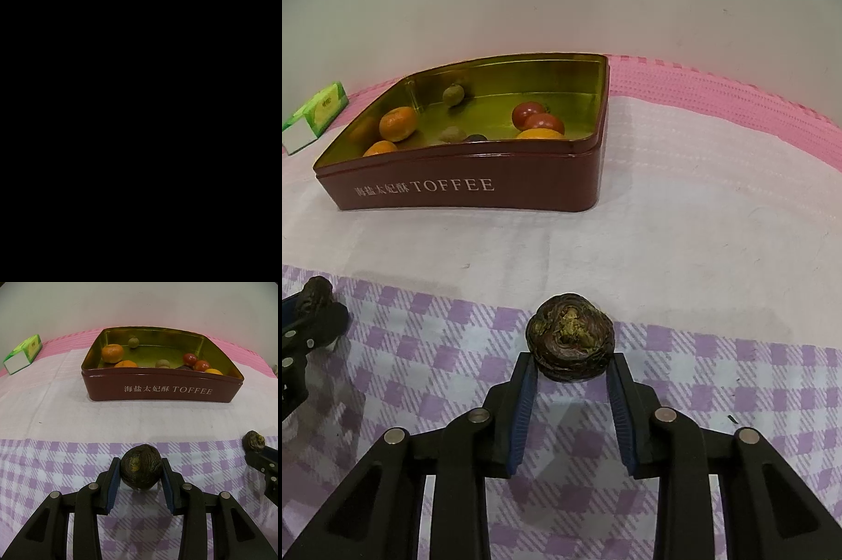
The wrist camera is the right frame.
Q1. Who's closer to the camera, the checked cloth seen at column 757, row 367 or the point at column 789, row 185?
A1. Going with the checked cloth seen at column 757, row 367.

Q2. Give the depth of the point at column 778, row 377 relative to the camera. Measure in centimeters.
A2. Approximately 11.6 cm.

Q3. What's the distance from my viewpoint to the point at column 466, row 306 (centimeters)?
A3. 14.6 cm from the camera.

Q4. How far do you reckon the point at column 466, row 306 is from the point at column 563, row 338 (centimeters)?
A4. It comes to 6.3 cm.

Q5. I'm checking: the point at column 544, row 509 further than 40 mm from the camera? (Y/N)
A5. Y

